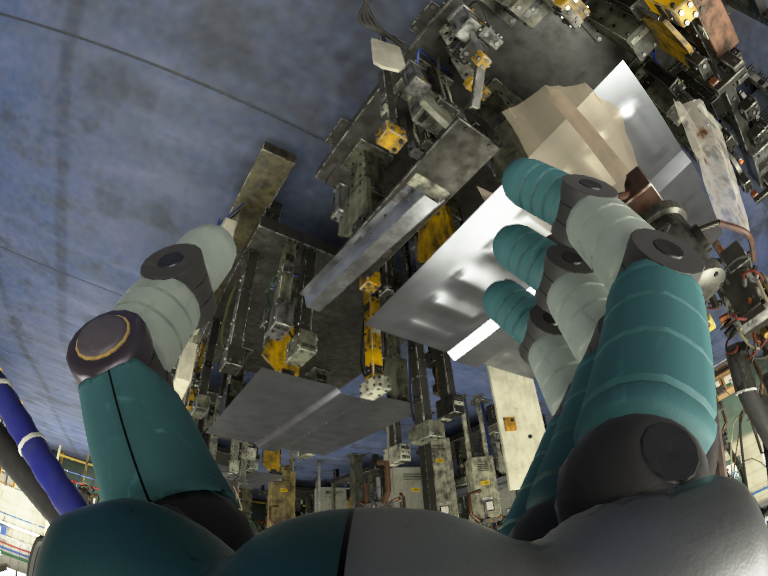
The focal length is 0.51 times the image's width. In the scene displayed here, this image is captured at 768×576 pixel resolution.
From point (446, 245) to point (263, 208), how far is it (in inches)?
42.97

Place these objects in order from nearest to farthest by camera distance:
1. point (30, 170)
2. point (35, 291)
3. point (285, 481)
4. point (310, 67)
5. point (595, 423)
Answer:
point (595, 423) → point (310, 67) → point (30, 170) → point (35, 291) → point (285, 481)

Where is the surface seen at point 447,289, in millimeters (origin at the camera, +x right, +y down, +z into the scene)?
(188, 4, 1154)

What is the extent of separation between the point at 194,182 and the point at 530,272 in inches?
74.04

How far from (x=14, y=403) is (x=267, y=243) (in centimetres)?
141.7

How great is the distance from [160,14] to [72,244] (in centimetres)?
159.8

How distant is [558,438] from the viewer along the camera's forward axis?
3.97 inches

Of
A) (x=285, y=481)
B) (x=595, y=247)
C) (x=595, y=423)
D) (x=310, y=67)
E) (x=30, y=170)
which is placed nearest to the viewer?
(x=595, y=423)

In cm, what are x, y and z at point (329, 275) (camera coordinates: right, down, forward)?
(-16.5, -3.8, 118.0)

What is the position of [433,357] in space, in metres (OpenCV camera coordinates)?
(0.265, 0.372, 2.067)

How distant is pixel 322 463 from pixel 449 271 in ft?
19.324

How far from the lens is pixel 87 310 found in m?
2.451

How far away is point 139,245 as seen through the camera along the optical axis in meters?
1.987

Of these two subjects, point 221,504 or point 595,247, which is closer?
point 221,504

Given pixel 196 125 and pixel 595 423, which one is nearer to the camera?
pixel 595 423

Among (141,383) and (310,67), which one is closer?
(141,383)

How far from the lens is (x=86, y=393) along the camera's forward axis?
9.7cm

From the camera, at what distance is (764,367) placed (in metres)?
4.283

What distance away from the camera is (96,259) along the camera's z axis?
2038 millimetres

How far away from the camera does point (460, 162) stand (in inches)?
35.45

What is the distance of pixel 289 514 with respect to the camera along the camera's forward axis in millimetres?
4138

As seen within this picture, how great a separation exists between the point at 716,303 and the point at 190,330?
1.177 meters

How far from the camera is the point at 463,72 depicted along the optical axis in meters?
0.982
